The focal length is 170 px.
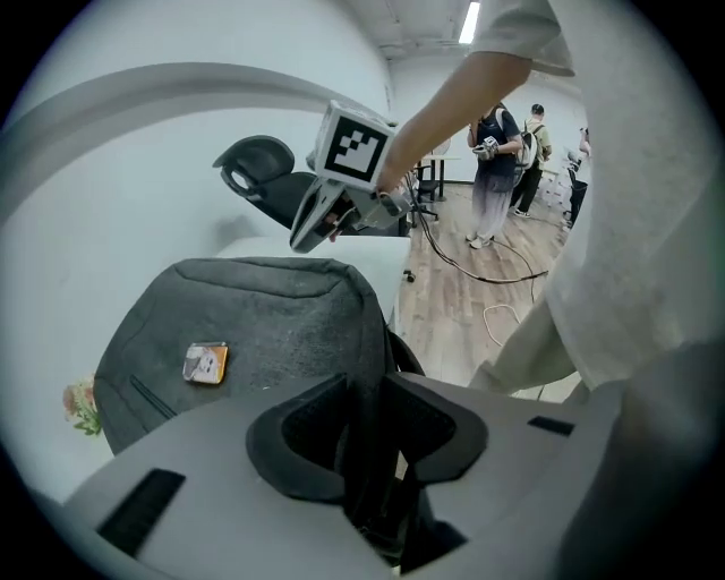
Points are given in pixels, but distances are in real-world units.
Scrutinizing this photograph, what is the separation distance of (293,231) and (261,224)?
77.3 cm

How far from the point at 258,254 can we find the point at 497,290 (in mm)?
1374

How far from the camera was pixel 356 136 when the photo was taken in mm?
122

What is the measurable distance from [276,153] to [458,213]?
2373mm

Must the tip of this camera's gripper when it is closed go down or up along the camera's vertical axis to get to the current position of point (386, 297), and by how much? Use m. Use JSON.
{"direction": "up", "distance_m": 0.043}

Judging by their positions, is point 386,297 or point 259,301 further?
point 386,297

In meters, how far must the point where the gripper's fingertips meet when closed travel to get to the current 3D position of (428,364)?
0.805

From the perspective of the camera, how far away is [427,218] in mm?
2023

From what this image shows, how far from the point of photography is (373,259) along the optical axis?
29.9 centimetres

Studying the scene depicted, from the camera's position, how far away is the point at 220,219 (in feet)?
1.948

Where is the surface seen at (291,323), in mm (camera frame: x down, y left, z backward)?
(32, 68, -152)

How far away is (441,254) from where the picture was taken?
1.406 m

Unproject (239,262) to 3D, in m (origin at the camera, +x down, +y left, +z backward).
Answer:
(-0.041, 0.185, -0.221)

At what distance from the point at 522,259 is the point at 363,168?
1821 millimetres

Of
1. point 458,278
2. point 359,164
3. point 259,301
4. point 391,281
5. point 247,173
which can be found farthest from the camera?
point 458,278

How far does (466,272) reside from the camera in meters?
1.208

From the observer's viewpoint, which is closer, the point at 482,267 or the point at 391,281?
the point at 391,281

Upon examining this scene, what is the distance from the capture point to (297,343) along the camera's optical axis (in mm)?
141

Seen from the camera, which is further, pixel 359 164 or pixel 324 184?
pixel 324 184

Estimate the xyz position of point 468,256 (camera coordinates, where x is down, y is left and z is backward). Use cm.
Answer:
(-29.1, -91.7, -135.5)

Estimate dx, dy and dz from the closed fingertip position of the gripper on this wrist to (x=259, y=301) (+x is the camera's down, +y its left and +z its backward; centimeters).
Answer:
(-4.0, 11.9, -5.6)

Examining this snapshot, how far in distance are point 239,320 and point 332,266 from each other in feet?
0.375

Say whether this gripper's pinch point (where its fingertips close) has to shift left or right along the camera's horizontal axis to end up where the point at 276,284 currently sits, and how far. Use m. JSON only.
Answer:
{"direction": "left", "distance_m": 0.104}

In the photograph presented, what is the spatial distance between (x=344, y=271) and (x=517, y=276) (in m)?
1.540

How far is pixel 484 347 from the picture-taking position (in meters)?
0.784

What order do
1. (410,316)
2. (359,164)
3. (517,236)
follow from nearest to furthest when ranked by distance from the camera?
1. (359,164)
2. (410,316)
3. (517,236)

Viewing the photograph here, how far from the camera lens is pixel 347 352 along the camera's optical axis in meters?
0.133
